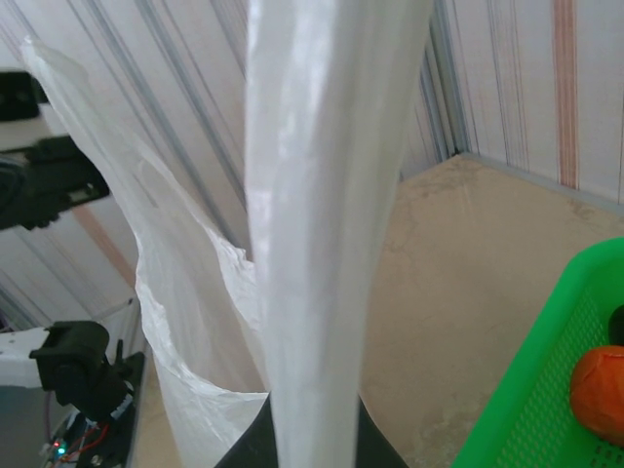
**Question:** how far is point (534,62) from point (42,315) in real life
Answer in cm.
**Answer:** Close to 104.1 cm.

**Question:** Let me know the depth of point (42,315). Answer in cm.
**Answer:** Point (42,315) sits about 81.4 cm away.

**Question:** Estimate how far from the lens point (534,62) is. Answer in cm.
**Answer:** Close to 58.1 cm.

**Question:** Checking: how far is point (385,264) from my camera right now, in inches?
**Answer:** Looks like 23.8 in.

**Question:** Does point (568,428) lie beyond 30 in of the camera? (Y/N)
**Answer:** N.

